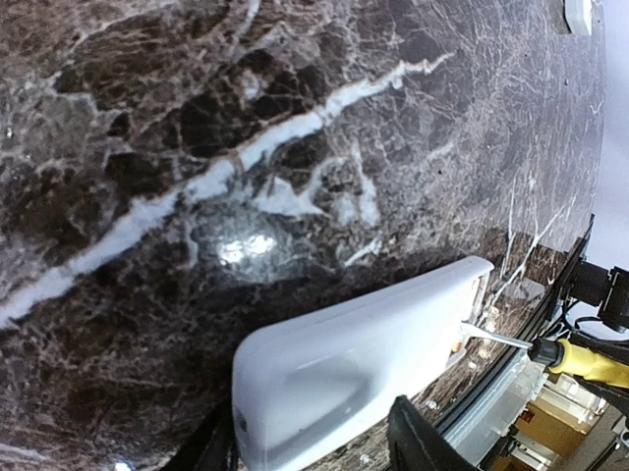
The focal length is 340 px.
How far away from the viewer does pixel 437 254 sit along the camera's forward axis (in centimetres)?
13.5

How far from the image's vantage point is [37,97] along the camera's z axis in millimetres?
44

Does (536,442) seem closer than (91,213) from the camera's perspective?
No

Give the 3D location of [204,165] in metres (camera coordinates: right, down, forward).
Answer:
(-0.022, -0.015, 0.069)

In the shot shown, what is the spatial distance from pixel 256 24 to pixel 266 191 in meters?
0.040

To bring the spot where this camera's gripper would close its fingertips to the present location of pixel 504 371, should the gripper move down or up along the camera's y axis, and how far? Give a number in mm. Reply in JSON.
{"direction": "down", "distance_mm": 99}

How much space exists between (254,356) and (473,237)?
0.126 m

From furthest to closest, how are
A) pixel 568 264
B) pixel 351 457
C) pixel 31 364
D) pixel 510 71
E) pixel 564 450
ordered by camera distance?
pixel 564 450 > pixel 568 264 > pixel 351 457 > pixel 510 71 > pixel 31 364

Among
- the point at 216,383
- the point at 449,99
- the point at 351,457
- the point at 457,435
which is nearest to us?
the point at 216,383

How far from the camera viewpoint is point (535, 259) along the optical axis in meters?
0.248

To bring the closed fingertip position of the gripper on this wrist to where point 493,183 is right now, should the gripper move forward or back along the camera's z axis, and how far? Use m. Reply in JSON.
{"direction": "forward", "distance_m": 0.059}

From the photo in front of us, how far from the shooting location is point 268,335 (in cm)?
7.9

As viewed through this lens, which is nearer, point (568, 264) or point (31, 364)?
point (31, 364)

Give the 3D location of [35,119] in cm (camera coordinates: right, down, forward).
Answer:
(-4.9, -2.1, 4.5)

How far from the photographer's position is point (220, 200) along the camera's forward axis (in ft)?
0.240

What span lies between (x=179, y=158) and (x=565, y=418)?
6901 millimetres

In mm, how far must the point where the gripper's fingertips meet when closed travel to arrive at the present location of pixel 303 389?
23

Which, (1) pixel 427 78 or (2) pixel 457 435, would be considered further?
(2) pixel 457 435

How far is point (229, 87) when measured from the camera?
0.066 m

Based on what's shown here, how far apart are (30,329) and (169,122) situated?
5.4cm

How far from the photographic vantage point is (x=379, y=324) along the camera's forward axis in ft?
0.298

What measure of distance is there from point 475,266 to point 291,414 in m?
0.105

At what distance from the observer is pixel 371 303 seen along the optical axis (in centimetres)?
9.8

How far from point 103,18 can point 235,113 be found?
3.5cm

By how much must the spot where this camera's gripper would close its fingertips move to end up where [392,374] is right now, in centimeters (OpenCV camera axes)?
(2.7, -0.7, 1.3)

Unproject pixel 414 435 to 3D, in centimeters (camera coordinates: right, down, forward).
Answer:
(2.6, 4.8, 6.9)

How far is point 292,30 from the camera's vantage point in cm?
6.9
